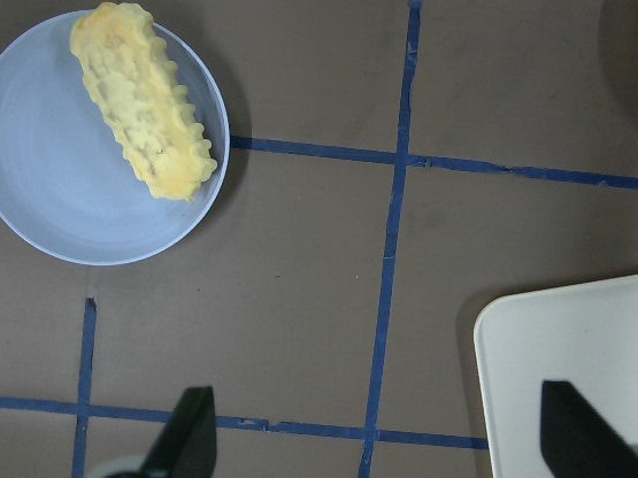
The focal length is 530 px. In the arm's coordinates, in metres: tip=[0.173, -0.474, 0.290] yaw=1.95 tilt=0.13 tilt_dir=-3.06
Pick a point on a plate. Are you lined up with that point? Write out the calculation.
Plate: at (58, 179)
Going straight down, the gripper lands at: (337, 275)
Gap right in the image ≈ -0.227 m
Gap up in the image ≈ 0.085 m
Image right, in the arm's axes = (cos(yaw), sin(yaw)) = (cos(1.95), sin(1.95)) = (-0.370, 0.929)
Image up, in the arm's axes = (-sin(yaw), cos(yaw)) = (-0.929, -0.370)
Move = gap right · image right + gap up · image up = -0.227 · (-0.370, 0.929) + 0.085 · (-0.929, -0.370) = (0.005, -0.242) m
Target = tip + move = (0.173, -0.474) + (0.005, -0.242) = (0.178, -0.716) m
Length of the move = √(0.005² + (-0.242)²) = 0.242 m
Lined up (within 0.02 m)? 0.242 ≥ 0.02, so no
